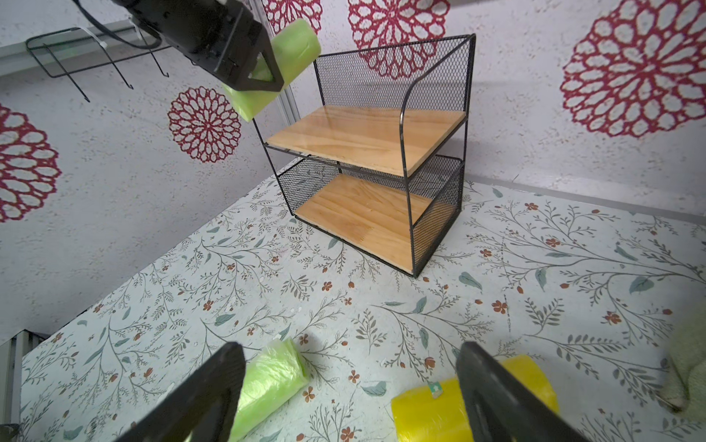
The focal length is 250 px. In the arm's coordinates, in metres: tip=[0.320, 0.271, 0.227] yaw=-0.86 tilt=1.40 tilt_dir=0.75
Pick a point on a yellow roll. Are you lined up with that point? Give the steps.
Yellow roll: at (431, 413)
Going straight down, the gripper lands: below the picture
Gap right in the picture ≈ 0.028 m
Gap up in the picture ≈ 0.031 m
Picture right, in the arm's axes = (cos(yaw), sin(yaw)) = (cos(-0.86), sin(-0.86)) = (0.652, -0.758)
Picture up, in the arm's axes = (-sin(yaw), cos(yaw)) = (0.758, 0.652)
Move = gap right * picture right + gap up * picture up = 0.028 * (0.652, -0.758) + 0.031 * (0.758, 0.652) = (0.042, -0.001) m
New position = tip + move = (0.320, 0.271) + (0.042, -0.001) = (0.362, 0.270) m
Length of the move = sqrt(0.042^2 + (-0.001)^2) = 0.042 m
Lined up (within 0.02 m)? 0.042 >= 0.02, so no
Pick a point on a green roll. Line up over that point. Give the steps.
Green roll: at (267, 378)
Going straight down, the gripper lands: below the picture
Gap right in the picture ≈ -0.136 m
Gap up in the picture ≈ 0.071 m
Picture right, in the arm's axes = (cos(yaw), sin(yaw)) = (cos(-0.86), sin(-0.86)) = (0.652, -0.758)
Picture up, in the arm's axes = (-sin(yaw), cos(yaw)) = (0.758, 0.652)
Move = gap right * picture right + gap up * picture up = -0.136 * (0.652, -0.758) + 0.071 * (0.758, 0.652) = (-0.035, 0.149) m
New position = tip + move = (0.320, 0.271) + (-0.035, 0.149) = (0.285, 0.420) m
Length of the move = sqrt((-0.035)^2 + 0.149^2) = 0.153 m
Lined up before moving (within 0.02 m)? 0.153 >= 0.02, so no
